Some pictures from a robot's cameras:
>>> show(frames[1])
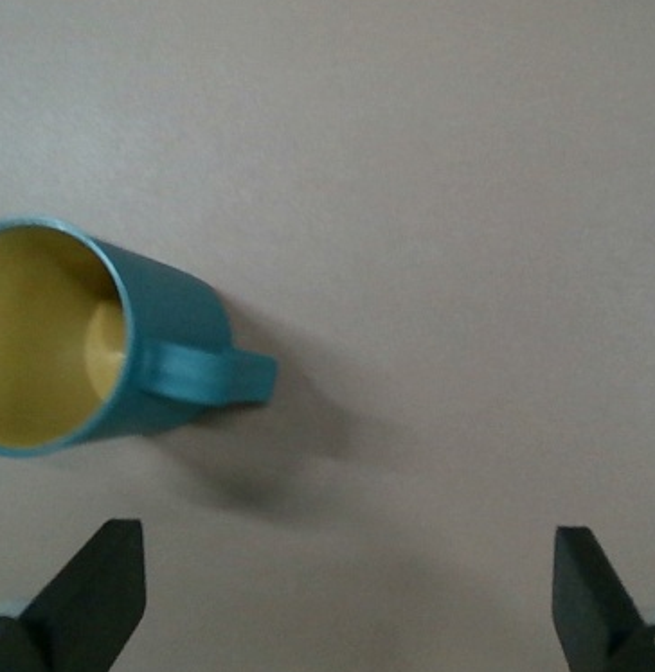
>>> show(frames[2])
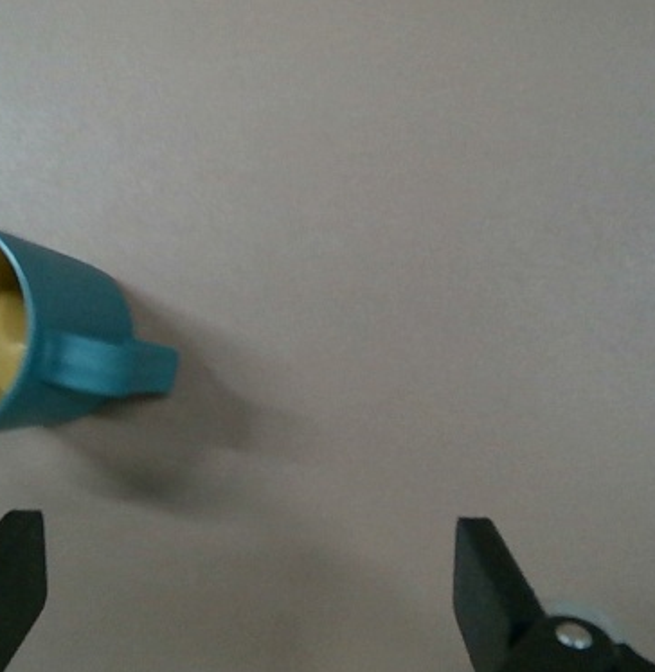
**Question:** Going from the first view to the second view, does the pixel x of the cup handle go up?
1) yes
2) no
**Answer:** 2)

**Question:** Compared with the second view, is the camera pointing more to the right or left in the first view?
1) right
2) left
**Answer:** 2)

